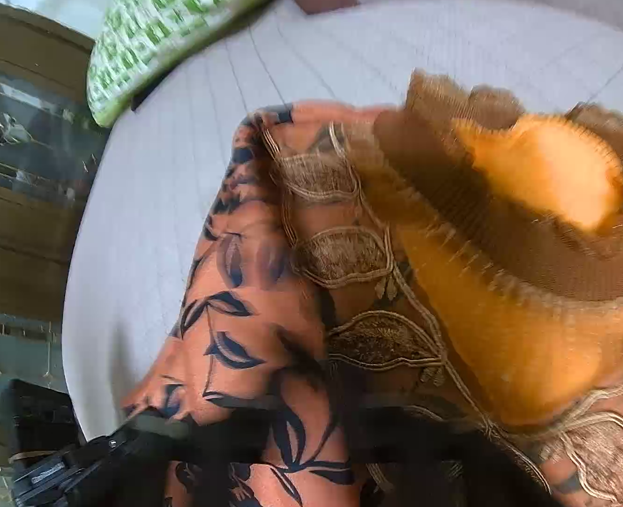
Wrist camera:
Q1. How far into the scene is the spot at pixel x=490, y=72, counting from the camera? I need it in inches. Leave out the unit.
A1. 4.6

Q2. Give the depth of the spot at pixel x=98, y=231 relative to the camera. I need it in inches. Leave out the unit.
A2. 14.7

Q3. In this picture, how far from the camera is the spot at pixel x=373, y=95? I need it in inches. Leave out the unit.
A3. 6.0

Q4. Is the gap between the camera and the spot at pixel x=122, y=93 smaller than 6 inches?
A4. No.

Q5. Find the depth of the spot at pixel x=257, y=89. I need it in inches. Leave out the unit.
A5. 8.8

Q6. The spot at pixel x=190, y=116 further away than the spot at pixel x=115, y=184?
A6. No.

